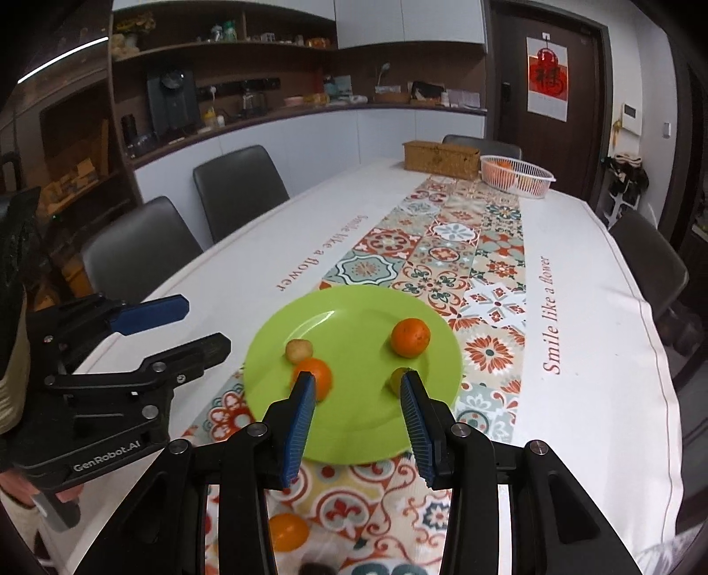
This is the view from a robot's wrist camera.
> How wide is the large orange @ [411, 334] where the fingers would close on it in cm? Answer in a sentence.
The width across the large orange @ [411, 334] works out to 3.7 cm.
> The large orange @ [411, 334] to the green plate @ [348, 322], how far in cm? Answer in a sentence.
A straight line from the large orange @ [411, 334] to the green plate @ [348, 322] would be 8.8 cm long.
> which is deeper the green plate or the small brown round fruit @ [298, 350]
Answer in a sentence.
Looking at the green plate and the small brown round fruit @ [298, 350], the one further back is the green plate.
